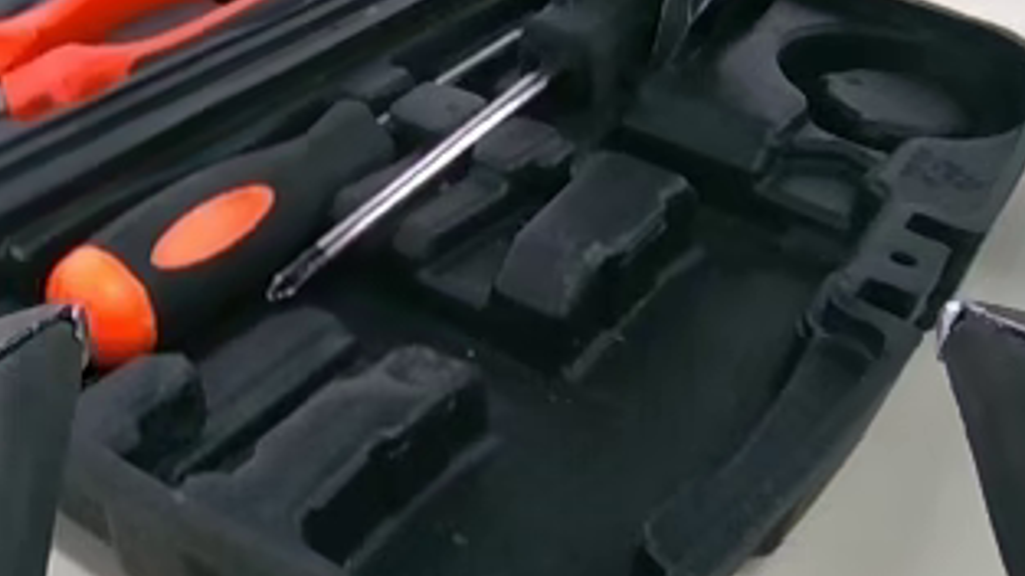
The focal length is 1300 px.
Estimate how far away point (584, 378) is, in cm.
23.1
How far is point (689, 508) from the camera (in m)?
0.182
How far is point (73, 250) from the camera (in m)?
0.238
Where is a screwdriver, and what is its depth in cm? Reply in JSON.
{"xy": [198, 247], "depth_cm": 23.2}
